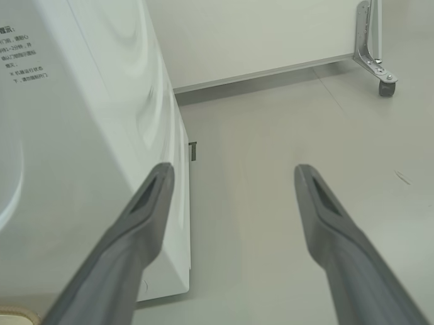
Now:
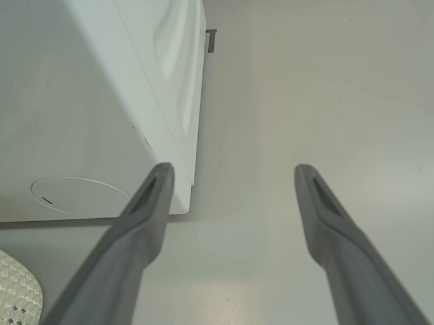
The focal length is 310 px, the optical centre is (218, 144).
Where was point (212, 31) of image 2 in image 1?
[193, 143]
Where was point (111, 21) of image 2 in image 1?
[139, 170]
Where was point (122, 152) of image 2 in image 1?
hidden
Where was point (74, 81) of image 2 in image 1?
[120, 207]
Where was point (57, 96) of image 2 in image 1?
[108, 217]
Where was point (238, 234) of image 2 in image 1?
[229, 305]
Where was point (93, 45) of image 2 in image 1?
[133, 188]
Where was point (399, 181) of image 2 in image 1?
hidden
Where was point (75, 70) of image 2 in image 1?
[122, 201]
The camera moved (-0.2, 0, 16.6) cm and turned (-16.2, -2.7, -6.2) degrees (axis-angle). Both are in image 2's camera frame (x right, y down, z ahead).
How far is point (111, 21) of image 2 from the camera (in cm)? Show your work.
Match in image 1: (139, 170)
Lens distortion: small
Without the rotation = (139, 170) rotated by (16.2, 2.7, 6.2) degrees = (155, 74)
Disparity in y = 74 - 21 = 53 px
Pixels from centre = 74 - 144 = -70 px
Depth = (focal length · move down - pixels from centre · move ahead) / disparity = (310 · 0 - (-70) · 16.6) / 53 = (0 - (-1162)) / 53 = 1162 / 53 = 21.9 cm
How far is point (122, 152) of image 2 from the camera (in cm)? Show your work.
Match in image 1: hidden, so can't triangulate
Depth by eye ≈ 27.8 cm
